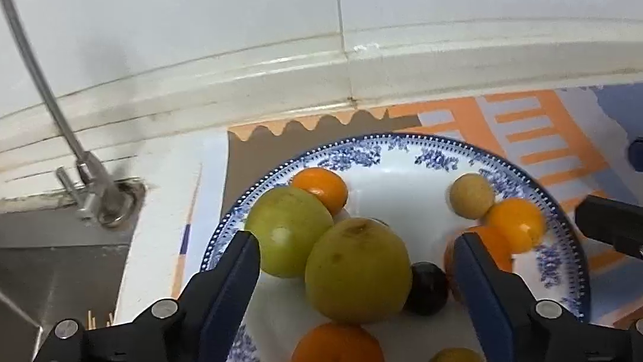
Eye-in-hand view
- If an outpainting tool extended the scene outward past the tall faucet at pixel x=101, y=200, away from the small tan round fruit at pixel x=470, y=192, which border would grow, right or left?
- left
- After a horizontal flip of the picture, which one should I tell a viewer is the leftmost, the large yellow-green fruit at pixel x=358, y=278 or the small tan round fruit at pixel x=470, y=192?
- the small tan round fruit
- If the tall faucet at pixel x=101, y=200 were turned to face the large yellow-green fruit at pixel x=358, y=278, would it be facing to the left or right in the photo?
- right
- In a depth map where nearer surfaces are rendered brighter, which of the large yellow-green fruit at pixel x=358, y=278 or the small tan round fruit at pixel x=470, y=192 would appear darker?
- the small tan round fruit
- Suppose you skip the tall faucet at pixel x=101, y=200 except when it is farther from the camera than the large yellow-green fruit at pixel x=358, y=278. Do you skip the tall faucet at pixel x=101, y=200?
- no
